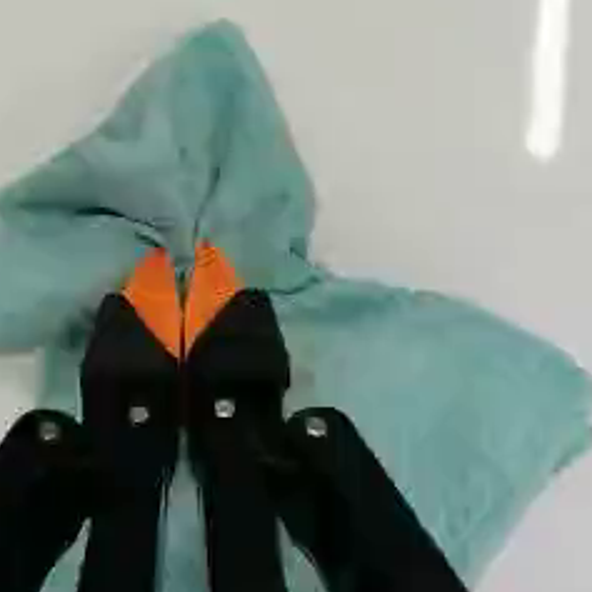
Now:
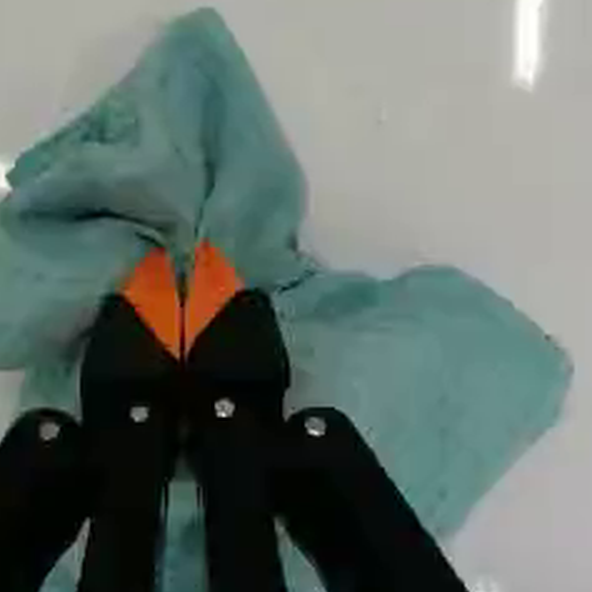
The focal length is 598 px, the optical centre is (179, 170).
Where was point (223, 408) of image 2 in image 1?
on the gripper
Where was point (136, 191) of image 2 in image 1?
moved
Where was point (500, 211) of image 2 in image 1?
out of view
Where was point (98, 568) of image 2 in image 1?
on the gripper
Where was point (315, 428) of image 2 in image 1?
on the gripper
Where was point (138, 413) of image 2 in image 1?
on the gripper
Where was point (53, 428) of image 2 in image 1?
on the gripper
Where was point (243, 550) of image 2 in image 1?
on the gripper
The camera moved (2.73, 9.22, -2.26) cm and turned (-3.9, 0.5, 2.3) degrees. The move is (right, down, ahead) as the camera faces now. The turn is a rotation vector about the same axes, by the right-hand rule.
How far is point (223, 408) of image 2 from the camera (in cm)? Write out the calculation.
In image 1: it moves with the camera, so can't triangulate
Depth by eye ≈ 12.9 cm
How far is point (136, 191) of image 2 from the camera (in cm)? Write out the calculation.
In image 1: it moved, so can't triangulate
Depth by eye ≈ 18.8 cm
